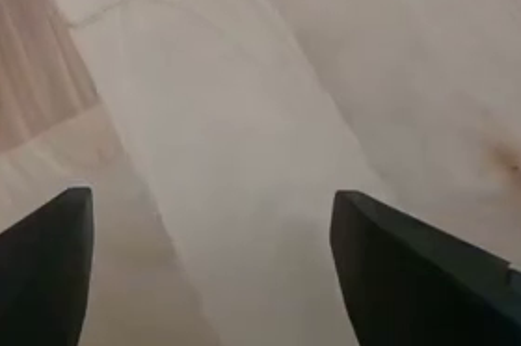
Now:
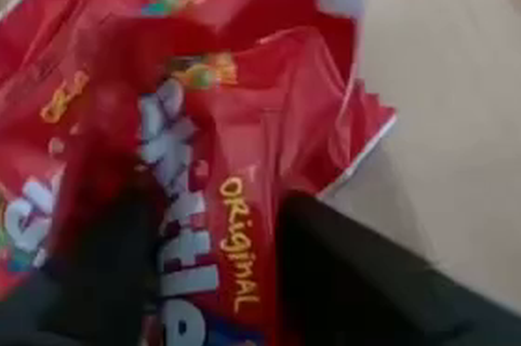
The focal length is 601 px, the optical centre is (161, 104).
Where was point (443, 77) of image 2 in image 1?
out of view
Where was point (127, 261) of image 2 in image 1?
on the gripper
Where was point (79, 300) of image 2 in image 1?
on the gripper
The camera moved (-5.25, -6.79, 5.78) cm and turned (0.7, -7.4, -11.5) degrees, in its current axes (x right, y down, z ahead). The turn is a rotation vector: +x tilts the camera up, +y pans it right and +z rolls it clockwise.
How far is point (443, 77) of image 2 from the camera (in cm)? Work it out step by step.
Match in image 1: out of view, so can't triangulate
Depth ≈ 10.9 cm
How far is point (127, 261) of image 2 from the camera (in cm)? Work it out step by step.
Match in image 1: it moves with the camera, so can't triangulate
Depth ≈ 7.5 cm
